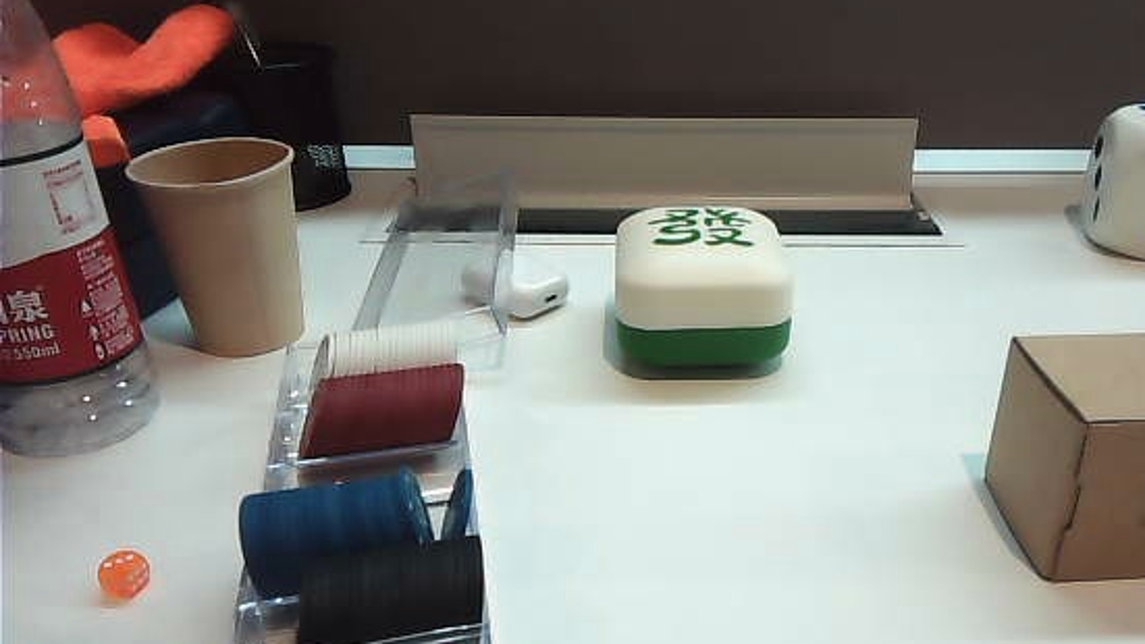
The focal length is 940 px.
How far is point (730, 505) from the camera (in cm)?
37.6
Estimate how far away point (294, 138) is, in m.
0.64
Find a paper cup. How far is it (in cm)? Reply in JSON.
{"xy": [219, 198], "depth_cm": 43.7}
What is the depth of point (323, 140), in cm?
66.5
